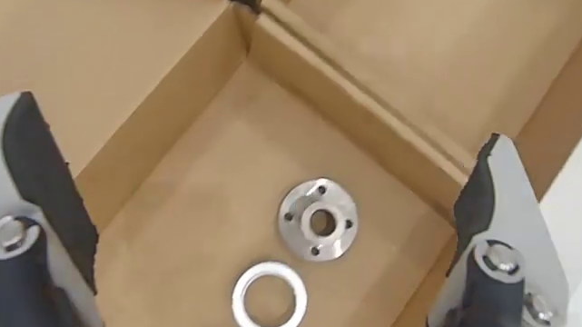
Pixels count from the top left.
(1) The washer at pixel <317, 213> — how wide is it in reality, in metres?
Solution: 0.055
